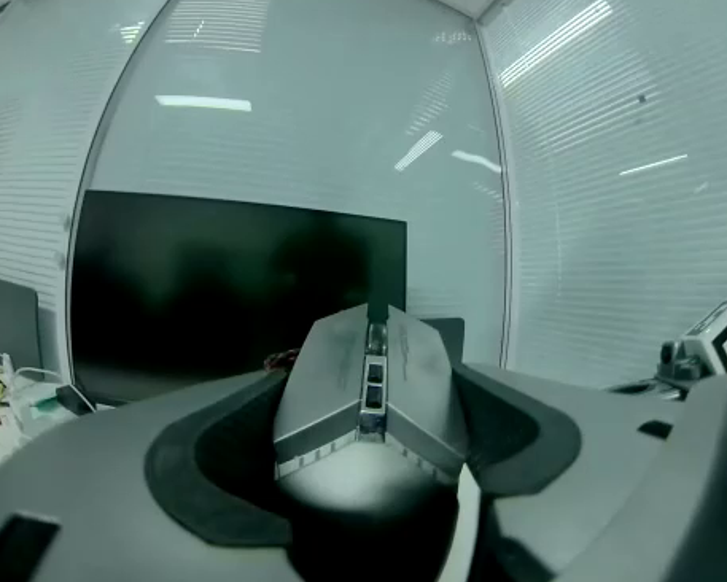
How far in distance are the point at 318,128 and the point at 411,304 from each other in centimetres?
53.3

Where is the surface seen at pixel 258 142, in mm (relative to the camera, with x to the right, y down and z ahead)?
(-261, -355, 487)

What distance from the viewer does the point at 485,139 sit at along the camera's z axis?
711 mm

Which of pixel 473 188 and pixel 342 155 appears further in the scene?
pixel 473 188

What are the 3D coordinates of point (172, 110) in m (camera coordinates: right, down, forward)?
(-0.492, -0.434, 0.404)

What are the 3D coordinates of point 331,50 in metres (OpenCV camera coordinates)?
(-0.104, -0.732, 0.512)

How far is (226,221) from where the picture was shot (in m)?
0.346

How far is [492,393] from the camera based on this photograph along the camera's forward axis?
7.6cm

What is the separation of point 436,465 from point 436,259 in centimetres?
62.6

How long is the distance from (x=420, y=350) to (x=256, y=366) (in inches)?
13.53

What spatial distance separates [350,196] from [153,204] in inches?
16.80

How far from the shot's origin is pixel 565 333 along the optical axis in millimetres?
577

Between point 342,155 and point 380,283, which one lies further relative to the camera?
point 342,155

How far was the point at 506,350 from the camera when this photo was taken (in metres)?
0.747

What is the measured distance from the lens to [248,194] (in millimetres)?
494

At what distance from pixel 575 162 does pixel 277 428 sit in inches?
34.25

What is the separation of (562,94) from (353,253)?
840 millimetres

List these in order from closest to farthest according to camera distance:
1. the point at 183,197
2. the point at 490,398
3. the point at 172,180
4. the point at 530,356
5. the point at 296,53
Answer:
the point at 490,398
the point at 183,197
the point at 172,180
the point at 296,53
the point at 530,356

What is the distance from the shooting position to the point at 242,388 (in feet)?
0.267

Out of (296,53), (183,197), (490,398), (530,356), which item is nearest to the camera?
(490,398)

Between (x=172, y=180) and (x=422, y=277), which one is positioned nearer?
(x=172, y=180)

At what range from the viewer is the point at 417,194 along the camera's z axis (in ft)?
2.069

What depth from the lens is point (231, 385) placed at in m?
0.082
